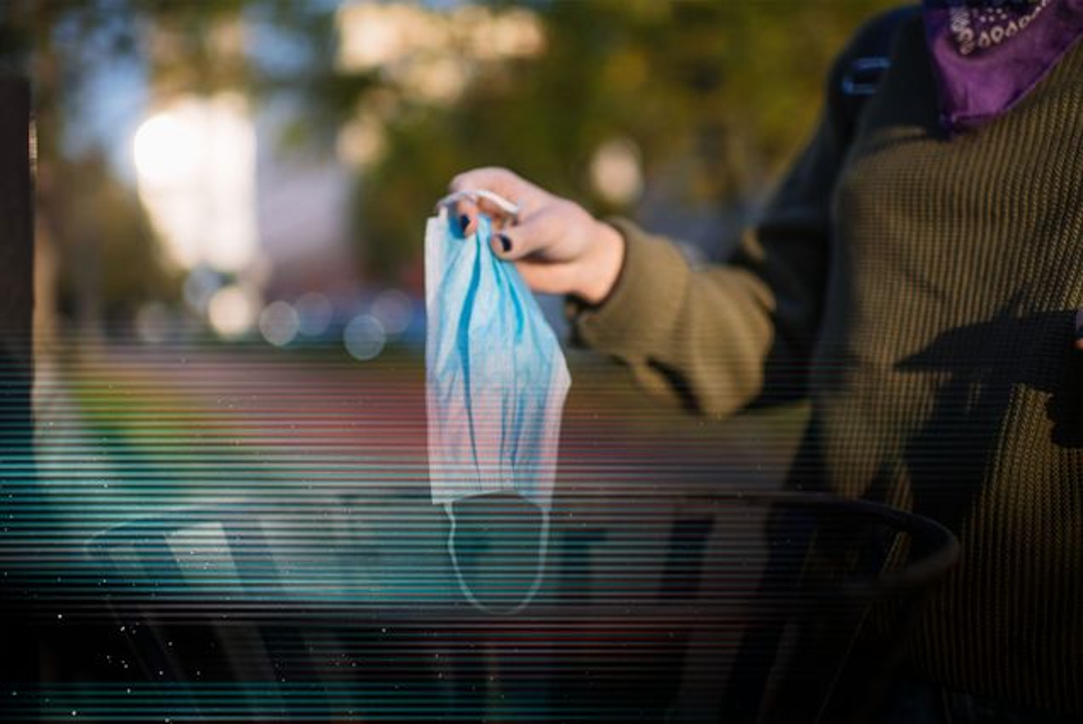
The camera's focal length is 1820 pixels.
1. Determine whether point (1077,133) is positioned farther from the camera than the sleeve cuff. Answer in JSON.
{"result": false}
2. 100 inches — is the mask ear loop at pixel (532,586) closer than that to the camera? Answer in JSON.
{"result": true}
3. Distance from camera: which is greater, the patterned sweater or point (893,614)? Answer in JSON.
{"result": "patterned sweater"}
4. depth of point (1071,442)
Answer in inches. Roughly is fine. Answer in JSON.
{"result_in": 41}
